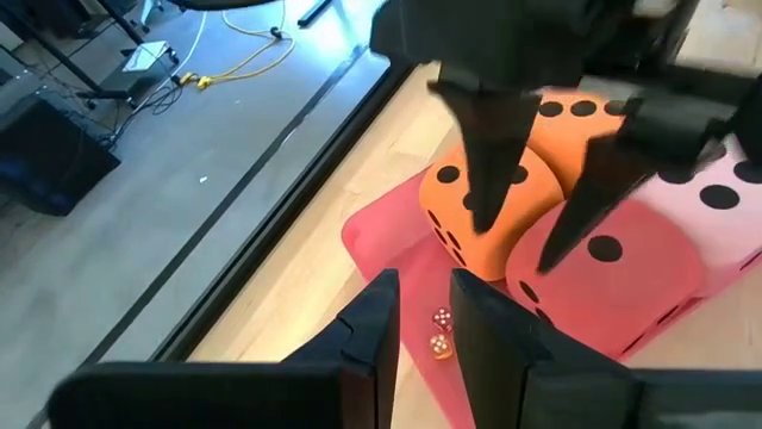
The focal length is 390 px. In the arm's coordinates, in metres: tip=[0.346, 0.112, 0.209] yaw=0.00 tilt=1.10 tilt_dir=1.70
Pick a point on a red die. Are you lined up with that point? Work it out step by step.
Red die: pixel (609, 268)
Where the gripper would land, going straight down: below the picture
Offset right in the picture ≈ 0.092 m
Offset up in the picture ≈ 0.065 m
Picture right, in the arm's axes = (cos(yaw), sin(yaw)) = (cos(0.00), sin(0.00)) = (1.000, 0.000)
Picture up, in the arm's axes = (-sin(yaw), cos(yaw)) = (0.000, 1.000)
Move = offset right · picture right + offset up · picture up = 0.092 · (1.000, 0.000) + 0.065 · (0.000, 1.000) = (0.092, 0.065) m
New position = tip + move = (0.346, 0.112) + (0.092, 0.065) = (0.438, 0.177) m
Length of the move = √(0.092² + 0.065²) = 0.113 m
Lined up (within 0.02 m)? 0.113 ≥ 0.02, so no
